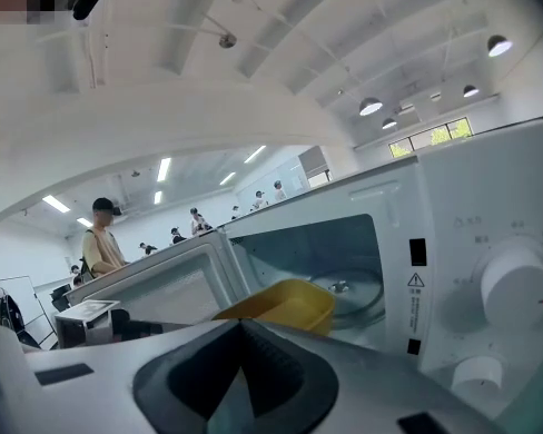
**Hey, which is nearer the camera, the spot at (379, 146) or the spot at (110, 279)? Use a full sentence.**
In this photo, of the spot at (379, 146) and the spot at (110, 279), the one closer to the camera is the spot at (110, 279).

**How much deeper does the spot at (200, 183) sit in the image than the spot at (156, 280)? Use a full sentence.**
Measured from the camera, the spot at (200, 183) sits behind the spot at (156, 280) by 462.3 centimetres.

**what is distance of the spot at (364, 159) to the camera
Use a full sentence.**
The spot at (364, 159) has a depth from the camera of 580.6 centimetres.

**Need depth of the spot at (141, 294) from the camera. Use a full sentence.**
Measured from the camera, the spot at (141, 294) is 24.1 centimetres away.

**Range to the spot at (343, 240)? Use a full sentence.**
Along the camera's viewing axis, the spot at (343, 240) is 42.7 centimetres out.

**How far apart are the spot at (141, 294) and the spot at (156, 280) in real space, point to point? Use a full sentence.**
From the spot at (141, 294) to the spot at (156, 280) it is 4.1 centimetres.

